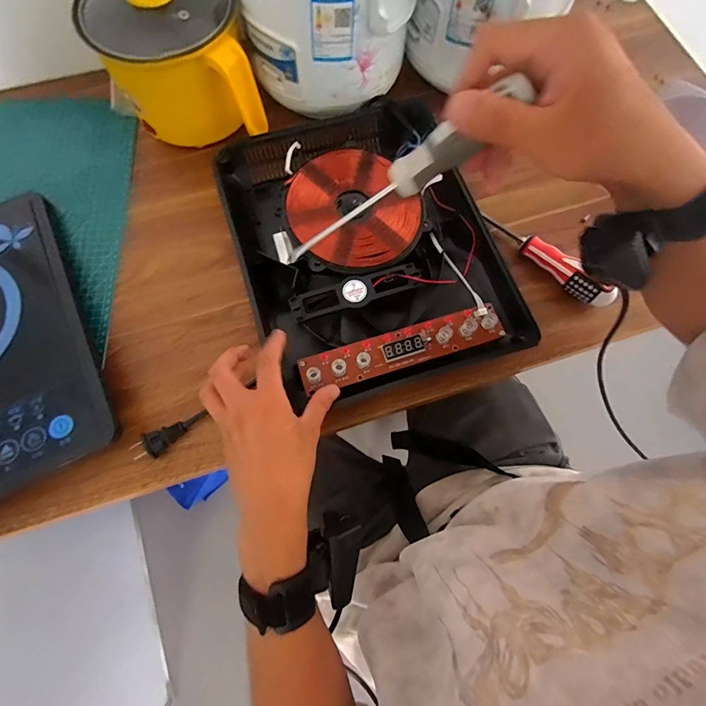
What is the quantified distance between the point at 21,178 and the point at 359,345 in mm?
496

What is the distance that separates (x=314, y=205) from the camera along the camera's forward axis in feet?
1.367

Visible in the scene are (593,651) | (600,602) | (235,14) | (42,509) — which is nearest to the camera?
(593,651)

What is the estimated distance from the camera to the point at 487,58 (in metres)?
0.207

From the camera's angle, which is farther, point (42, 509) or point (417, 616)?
point (42, 509)

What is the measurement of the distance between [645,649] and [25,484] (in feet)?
1.607

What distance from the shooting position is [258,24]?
16.58 inches

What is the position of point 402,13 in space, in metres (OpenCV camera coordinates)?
(0.054, -0.370, 0.407)

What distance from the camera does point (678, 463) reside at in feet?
0.993

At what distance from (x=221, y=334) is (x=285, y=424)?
0.181 meters

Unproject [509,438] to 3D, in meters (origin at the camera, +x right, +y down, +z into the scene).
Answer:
(0.224, 0.122, 0.533)

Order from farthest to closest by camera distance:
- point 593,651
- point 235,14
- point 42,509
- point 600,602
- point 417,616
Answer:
point 235,14, point 42,509, point 417,616, point 600,602, point 593,651

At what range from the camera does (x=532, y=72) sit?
0.199 meters

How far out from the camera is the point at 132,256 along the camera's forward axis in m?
0.455

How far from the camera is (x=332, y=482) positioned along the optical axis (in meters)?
0.544

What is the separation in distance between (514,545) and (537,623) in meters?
0.106

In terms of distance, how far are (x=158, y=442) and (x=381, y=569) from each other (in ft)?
0.962

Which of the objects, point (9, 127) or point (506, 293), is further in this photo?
point (9, 127)

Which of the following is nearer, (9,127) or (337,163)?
(337,163)

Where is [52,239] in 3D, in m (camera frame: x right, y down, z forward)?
(-0.356, -0.134, 0.441)

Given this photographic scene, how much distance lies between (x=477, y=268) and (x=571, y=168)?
0.680 feet

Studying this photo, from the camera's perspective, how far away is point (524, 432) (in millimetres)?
545

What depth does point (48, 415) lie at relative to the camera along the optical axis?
0.367m
